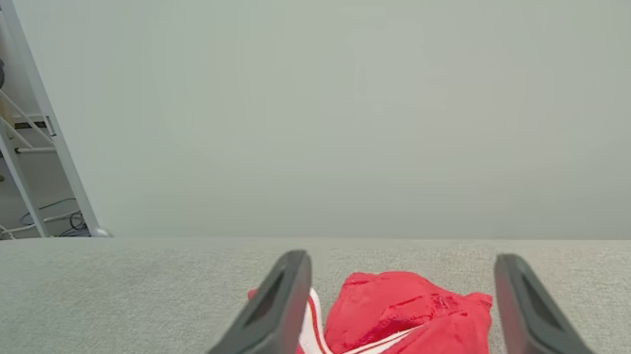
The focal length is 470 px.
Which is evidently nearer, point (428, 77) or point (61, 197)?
point (428, 77)

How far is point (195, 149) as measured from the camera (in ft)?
2.592

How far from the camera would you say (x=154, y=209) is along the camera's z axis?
2.863 feet

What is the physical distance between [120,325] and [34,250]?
10.16 inches

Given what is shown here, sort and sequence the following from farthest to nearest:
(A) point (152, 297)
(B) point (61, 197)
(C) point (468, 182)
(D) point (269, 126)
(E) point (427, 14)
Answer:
(B) point (61, 197) → (D) point (269, 126) → (C) point (468, 182) → (E) point (427, 14) → (A) point (152, 297)

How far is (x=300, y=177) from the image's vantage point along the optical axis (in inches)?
29.33

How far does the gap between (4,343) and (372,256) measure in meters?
0.309

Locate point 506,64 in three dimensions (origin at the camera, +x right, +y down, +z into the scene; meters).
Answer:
(0.243, -0.145, 0.580)

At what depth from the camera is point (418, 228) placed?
0.709 metres

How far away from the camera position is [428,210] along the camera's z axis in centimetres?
69.3

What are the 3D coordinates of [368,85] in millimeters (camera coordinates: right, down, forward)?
(74, -126, 652)

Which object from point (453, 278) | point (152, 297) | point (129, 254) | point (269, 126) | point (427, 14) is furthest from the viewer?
point (269, 126)

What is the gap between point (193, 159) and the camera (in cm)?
79.9

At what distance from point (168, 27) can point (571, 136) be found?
1.912ft

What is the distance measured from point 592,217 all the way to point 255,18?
550 millimetres

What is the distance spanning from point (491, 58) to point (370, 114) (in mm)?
180

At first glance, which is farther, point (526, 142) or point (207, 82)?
point (207, 82)

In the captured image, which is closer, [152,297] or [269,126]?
[152,297]

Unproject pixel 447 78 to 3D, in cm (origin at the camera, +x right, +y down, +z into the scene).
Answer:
(17.6, -13.1, 61.2)

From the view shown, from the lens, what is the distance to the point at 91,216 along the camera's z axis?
0.928m

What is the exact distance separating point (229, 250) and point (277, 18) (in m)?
0.334

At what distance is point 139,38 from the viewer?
0.742 m

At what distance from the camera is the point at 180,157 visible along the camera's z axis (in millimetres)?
807
